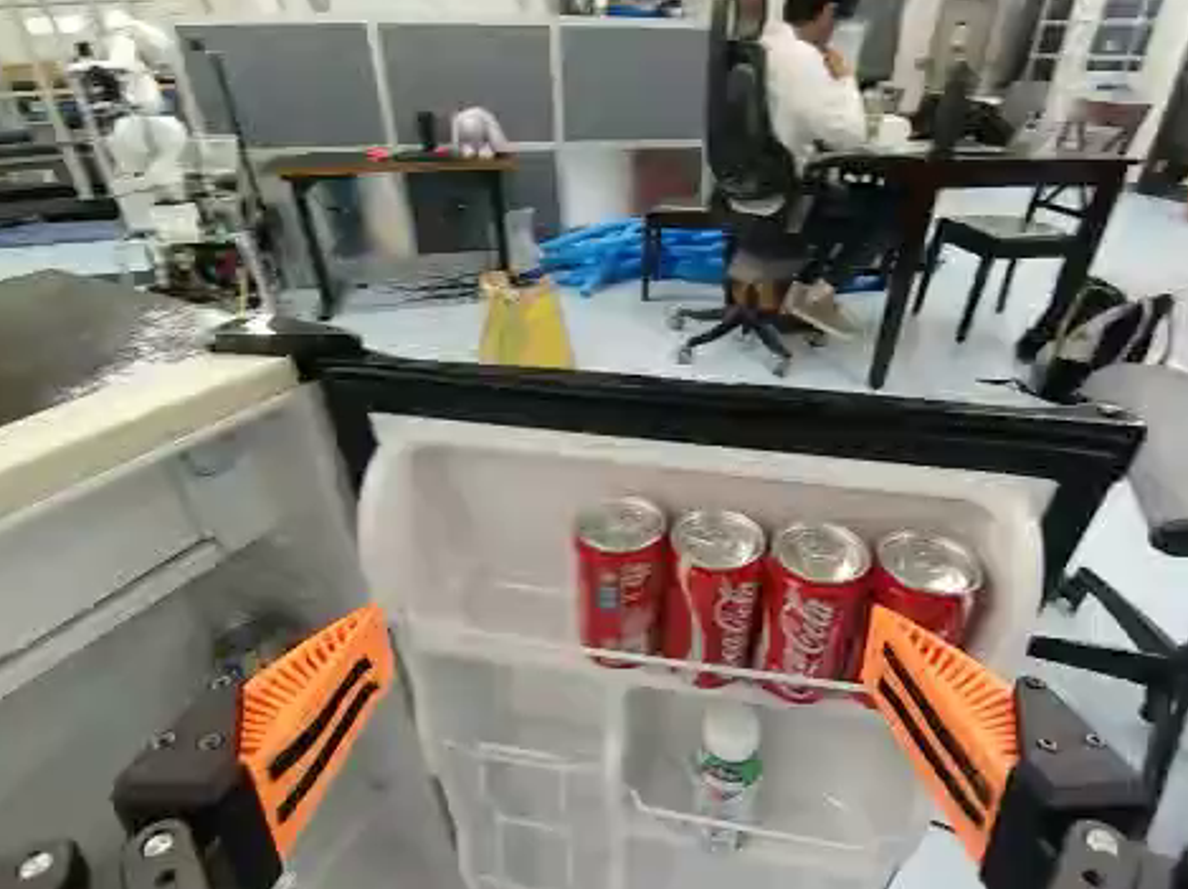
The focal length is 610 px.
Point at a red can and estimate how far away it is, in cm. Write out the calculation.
Location: (619, 535)
Opposite edges: (620, 500), (620, 649)
Size in pixels = 649 - 500 = 149 px
True size ~ 9.3 cm
Distance from the camera = focal length * true size / size in pixels = 610 * 9.3 / 149 = 38.1 cm
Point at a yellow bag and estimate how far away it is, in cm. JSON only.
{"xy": [525, 333], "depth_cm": 223.1}
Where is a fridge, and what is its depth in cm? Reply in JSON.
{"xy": [512, 788], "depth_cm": 49.5}
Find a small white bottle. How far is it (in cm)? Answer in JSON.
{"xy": [728, 771], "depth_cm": 43.6}
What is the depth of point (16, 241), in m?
4.449
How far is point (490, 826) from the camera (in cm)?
53.7
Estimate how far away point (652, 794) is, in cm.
48.0
